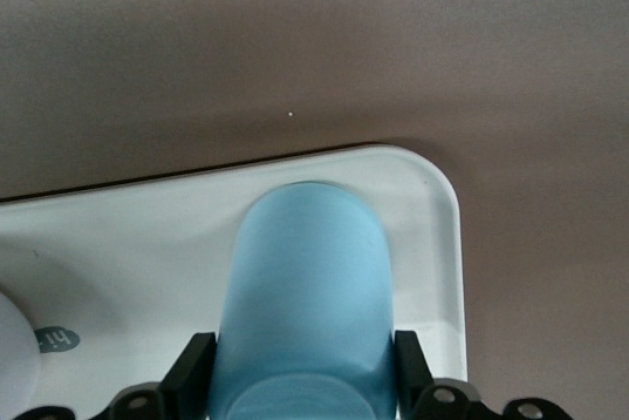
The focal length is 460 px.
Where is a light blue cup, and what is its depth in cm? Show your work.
Location: (307, 303)
Opposite edges: (221, 319), (392, 319)
Size in the image = 392 - 221 = 171 px
Actual size ~ 5.6 cm
Depth = focal length * actual size / size in the image = 460 * 5.6 / 171 = 15.1 cm
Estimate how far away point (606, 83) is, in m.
0.186
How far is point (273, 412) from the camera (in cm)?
12.2
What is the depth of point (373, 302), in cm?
14.9
